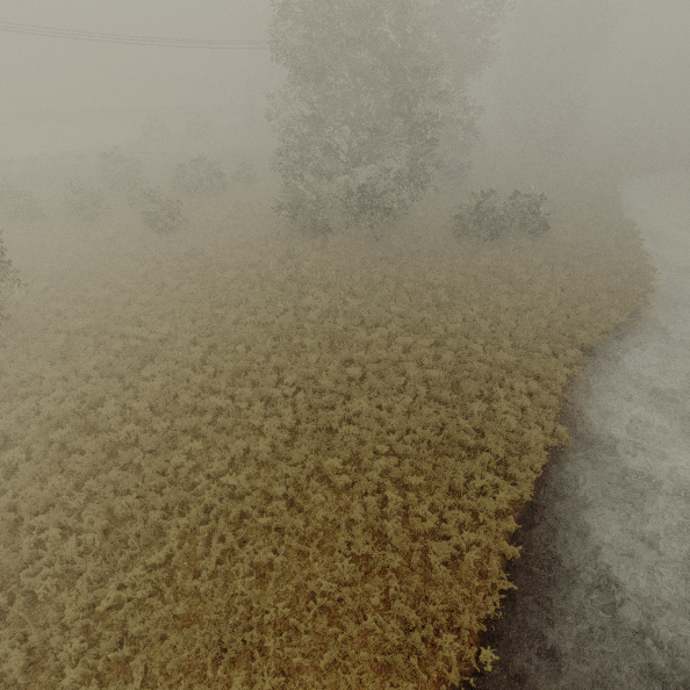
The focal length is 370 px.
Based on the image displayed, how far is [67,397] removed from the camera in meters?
14.2

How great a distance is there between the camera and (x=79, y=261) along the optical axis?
2225cm

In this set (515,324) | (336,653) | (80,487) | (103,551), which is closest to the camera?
(336,653)

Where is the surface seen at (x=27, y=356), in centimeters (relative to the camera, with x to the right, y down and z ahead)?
(-1368, 46, 1612)

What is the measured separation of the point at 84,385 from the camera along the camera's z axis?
1494 cm

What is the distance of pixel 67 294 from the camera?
19.4 m

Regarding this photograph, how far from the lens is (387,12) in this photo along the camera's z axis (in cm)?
1883

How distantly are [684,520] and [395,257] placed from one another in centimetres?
1874

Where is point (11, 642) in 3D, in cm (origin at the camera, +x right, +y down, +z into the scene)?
(-759, 676, 866)

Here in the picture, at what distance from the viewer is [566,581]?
10.4m

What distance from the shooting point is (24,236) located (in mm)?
24066

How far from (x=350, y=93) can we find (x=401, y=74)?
4.67 meters

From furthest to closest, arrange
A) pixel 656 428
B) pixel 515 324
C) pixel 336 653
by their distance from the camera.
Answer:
pixel 515 324 → pixel 656 428 → pixel 336 653

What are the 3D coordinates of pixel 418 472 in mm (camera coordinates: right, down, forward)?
(2509, 4298, 12686)

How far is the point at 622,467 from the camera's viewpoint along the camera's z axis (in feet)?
43.8

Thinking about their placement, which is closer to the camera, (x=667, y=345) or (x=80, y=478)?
(x=80, y=478)

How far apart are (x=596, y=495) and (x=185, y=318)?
18248mm

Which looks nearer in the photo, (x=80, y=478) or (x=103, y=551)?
(x=103, y=551)

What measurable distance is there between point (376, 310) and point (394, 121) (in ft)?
35.4

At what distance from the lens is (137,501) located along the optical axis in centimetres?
1110

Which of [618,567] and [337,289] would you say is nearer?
[618,567]
